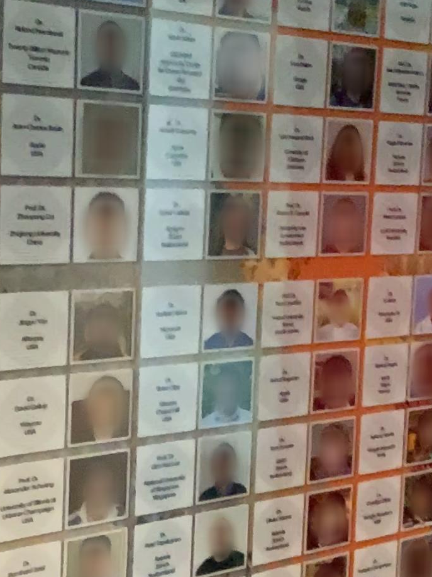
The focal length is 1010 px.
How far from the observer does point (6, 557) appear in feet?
3.04

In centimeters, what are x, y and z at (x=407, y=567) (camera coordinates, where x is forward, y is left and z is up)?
(126, -23, -34)

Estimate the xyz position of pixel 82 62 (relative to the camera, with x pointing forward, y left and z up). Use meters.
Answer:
(0.91, 0.12, 0.21)

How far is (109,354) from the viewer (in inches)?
38.1

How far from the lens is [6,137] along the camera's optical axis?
2.87 ft

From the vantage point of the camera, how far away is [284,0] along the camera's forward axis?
40.9 inches

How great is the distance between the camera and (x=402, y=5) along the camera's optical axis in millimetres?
1138

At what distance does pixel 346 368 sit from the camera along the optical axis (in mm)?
1155

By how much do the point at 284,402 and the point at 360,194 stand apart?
0.24 meters

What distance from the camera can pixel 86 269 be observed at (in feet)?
3.08

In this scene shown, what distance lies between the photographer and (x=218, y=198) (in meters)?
1.02

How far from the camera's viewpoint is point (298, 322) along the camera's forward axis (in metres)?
1.10

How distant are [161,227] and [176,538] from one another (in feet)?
1.05

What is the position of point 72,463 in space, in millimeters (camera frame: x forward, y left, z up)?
(957, 137, -166)
